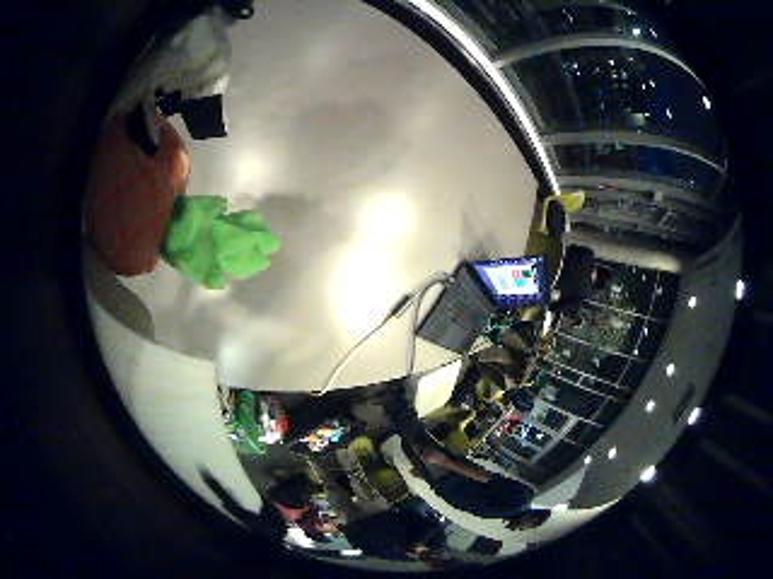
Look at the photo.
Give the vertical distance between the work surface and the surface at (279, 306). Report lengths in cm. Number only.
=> 0.0
